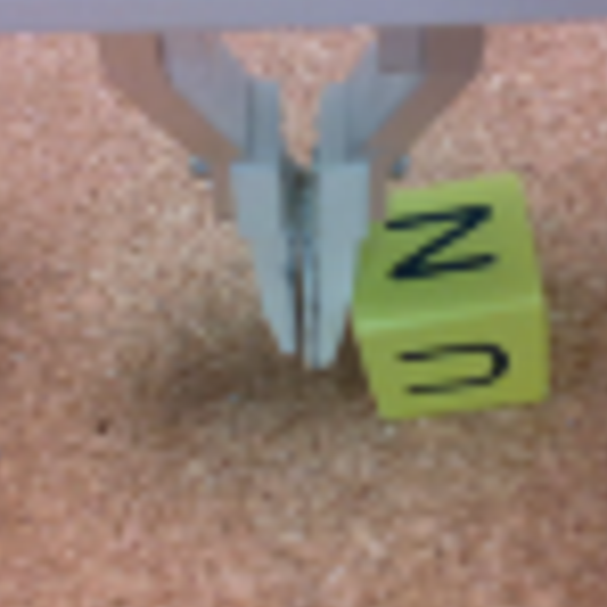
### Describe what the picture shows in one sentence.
A closed gray gripper points down at a speckled brown surface, right beside a yellow-green block with dark letters on it.

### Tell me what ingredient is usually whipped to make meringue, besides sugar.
Egg whites

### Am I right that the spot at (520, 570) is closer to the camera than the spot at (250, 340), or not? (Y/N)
Y

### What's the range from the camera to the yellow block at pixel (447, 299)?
21.1cm

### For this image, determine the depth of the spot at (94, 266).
23.1cm

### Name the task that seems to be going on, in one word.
Grasping

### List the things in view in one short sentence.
There is a gray gripper and a yellow-green lettered block on a speckled brown surface.

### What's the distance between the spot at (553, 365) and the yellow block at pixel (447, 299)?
3.8cm

